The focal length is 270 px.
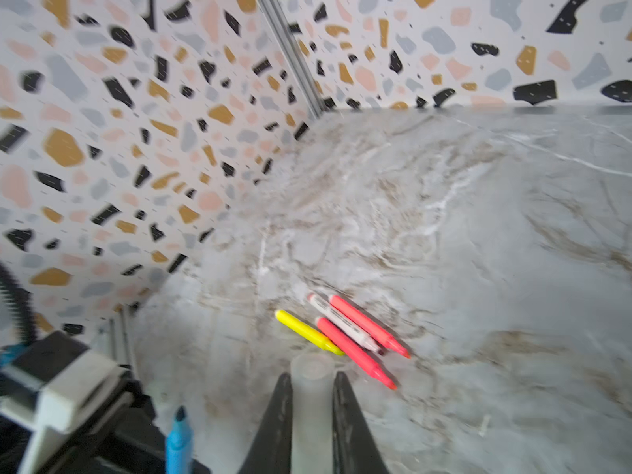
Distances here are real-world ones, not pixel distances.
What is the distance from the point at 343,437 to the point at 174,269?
740mm

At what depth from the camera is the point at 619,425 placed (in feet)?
0.650

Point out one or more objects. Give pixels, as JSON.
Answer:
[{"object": "clear cap", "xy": [311, 366]}]

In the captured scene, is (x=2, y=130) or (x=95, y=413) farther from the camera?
(x=2, y=130)

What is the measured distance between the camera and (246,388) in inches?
14.14

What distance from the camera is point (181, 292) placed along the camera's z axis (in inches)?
22.34

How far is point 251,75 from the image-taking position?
0.678 m

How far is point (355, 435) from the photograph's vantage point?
66mm

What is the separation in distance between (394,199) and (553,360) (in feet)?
0.879

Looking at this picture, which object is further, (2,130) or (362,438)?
(2,130)

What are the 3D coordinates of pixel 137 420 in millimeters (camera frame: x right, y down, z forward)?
(-140, 134, 207)

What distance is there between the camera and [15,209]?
0.498m

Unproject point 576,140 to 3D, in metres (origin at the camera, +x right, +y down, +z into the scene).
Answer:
(0.335, -0.117, 0.345)

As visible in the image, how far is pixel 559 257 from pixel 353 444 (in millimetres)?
324

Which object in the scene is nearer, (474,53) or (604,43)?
(604,43)

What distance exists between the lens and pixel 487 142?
16.27 inches

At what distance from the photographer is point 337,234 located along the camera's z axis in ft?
1.472

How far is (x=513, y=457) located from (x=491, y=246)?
7.54 inches
